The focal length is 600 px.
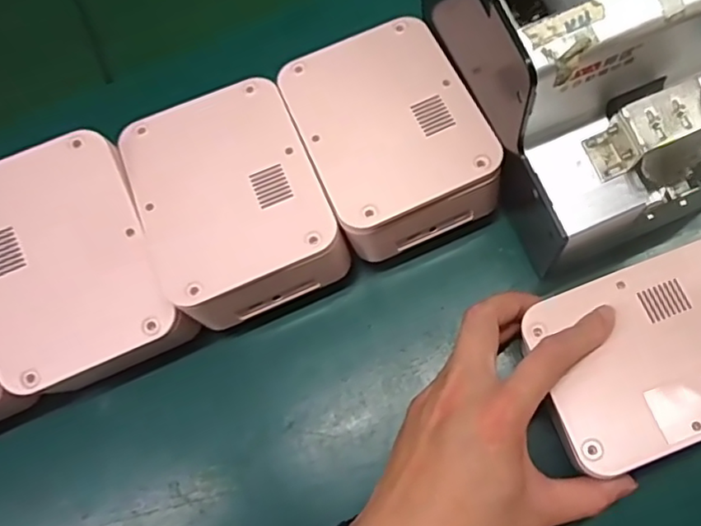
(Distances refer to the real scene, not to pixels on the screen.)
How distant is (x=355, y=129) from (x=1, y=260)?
205mm

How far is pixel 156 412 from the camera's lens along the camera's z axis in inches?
15.29

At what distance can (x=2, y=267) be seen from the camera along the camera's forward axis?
36.6 centimetres

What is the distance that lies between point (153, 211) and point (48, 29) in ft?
1.389

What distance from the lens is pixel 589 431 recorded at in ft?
0.928

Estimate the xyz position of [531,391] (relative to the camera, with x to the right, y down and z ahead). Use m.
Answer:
(0.087, 0.061, 0.274)

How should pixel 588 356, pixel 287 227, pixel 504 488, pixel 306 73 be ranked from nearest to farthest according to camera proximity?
pixel 504 488 → pixel 588 356 → pixel 287 227 → pixel 306 73

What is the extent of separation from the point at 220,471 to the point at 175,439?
3.3 centimetres

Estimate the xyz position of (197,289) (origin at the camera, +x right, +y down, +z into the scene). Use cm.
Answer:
(-7.7, 1.5, 33.7)

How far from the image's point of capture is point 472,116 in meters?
0.340

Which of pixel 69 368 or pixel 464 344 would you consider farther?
pixel 69 368

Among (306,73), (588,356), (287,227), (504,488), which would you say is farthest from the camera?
(306,73)

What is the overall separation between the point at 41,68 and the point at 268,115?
16.22 inches

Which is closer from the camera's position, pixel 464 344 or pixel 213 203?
pixel 464 344

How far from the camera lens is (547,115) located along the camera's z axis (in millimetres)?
309

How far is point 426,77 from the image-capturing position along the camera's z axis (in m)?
0.359

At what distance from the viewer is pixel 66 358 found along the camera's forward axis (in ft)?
1.161

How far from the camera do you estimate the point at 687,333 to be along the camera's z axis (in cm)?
29.0

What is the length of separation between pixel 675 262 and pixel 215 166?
26.4 centimetres

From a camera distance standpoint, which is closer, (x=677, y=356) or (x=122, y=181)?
(x=677, y=356)

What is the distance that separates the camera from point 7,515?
37.3cm

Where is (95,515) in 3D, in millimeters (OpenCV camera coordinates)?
(-141, 145, 365)

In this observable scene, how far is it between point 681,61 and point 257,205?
238mm
